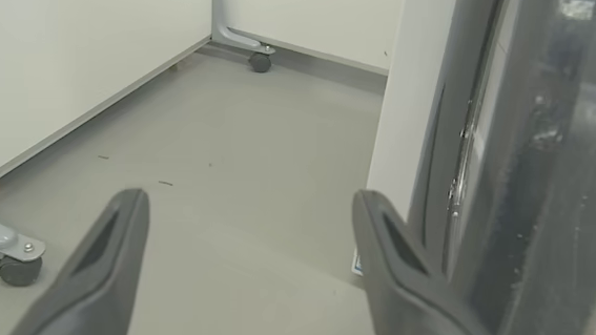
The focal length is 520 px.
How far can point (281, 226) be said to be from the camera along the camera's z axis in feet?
2.87

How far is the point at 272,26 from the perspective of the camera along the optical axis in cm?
117.2

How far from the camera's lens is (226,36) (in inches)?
49.72

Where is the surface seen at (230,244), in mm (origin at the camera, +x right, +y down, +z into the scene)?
(-108, 123, 820)

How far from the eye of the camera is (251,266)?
79.2 cm

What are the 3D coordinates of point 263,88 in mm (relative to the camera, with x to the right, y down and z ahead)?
(-86, -196, 1262)

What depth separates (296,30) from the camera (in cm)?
115.2

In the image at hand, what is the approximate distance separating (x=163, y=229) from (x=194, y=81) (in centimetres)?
53.4

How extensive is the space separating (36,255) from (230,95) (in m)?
0.65

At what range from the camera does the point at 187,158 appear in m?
0.98

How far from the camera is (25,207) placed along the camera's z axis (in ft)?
2.56

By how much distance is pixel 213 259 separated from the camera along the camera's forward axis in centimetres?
78.8

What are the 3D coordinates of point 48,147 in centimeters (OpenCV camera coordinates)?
(-46.0, -3.7, 91.3)

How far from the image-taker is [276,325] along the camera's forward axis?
716 mm
